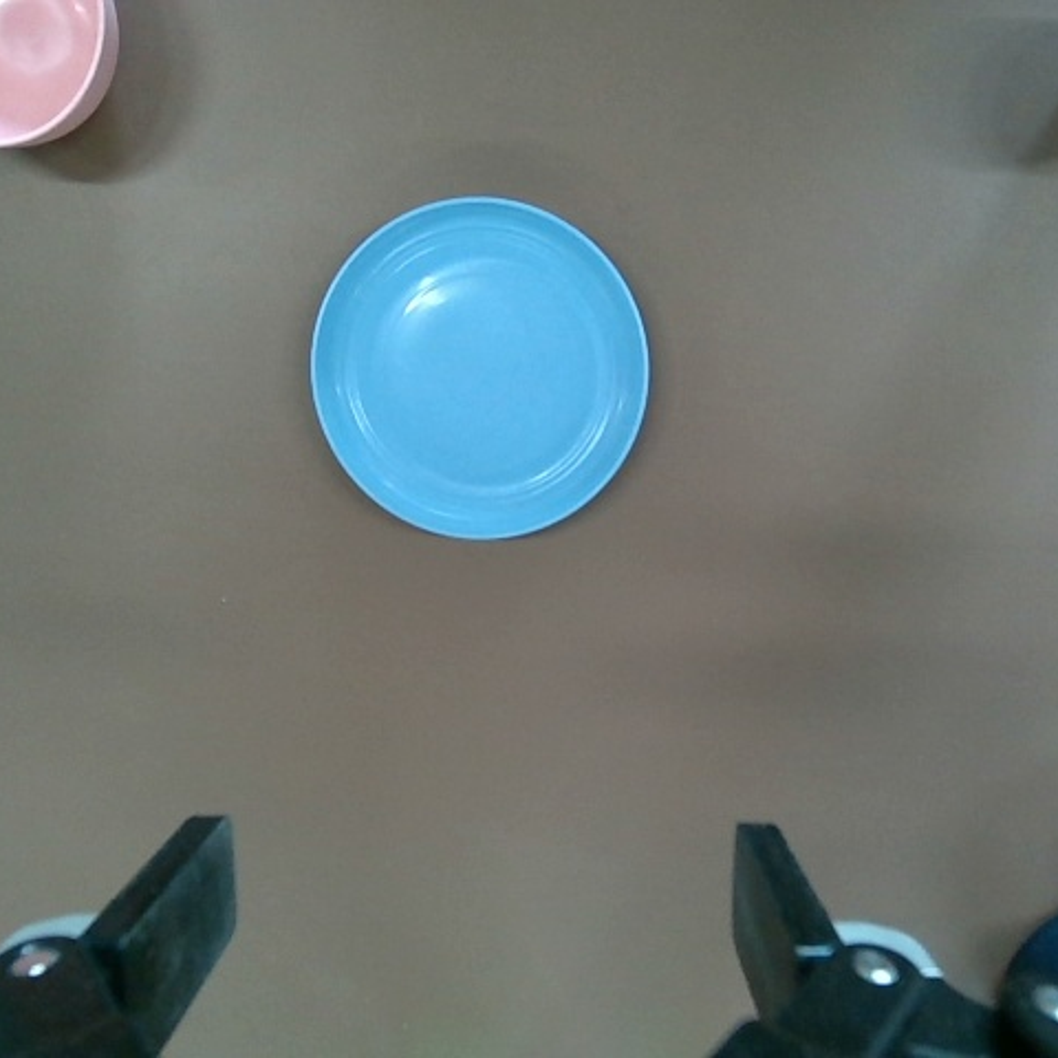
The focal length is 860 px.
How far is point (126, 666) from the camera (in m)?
0.572
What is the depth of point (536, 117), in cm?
49.4
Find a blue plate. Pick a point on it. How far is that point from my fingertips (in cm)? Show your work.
Where the fingertips would meet: pixel (491, 843), depth ~ 16.4 cm
Blue plate: pixel (481, 362), depth ~ 52.1 cm
Ahead = object depth - fingertip depth = 52.1 - 16.4 = 35.7 cm
Right of the fingertips ~ -3.0 cm
Down from the fingertips ~ -16.3 cm
Distance = sqrt(ahead**2 + right**2 + down**2) = sqrt(35.7**2 + (-3.0)**2 + (-16.3)**2) = 39.4 cm
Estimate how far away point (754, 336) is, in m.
0.521
